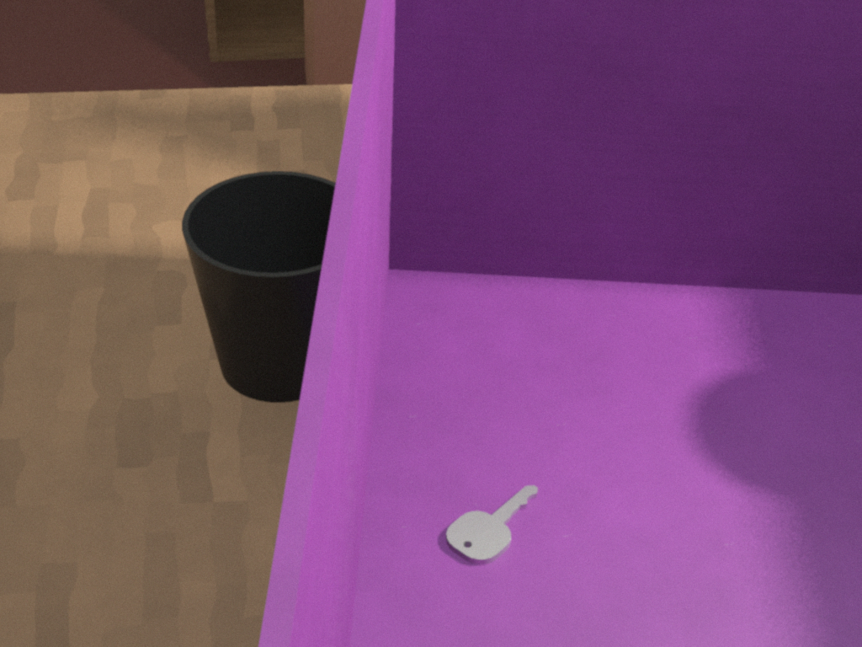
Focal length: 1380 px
How much distance separates the camera from the spot at pixel column 364, row 25? Approximately 0.549m.
What's the as-the-crow-flies distance from the spot at pixel column 188, row 286 to the key seen at column 486, row 530? Approximately 0.246m.
Work out how far the key seen at column 486, row 530 is from the camera's viewpoint. Approximately 0.628m.
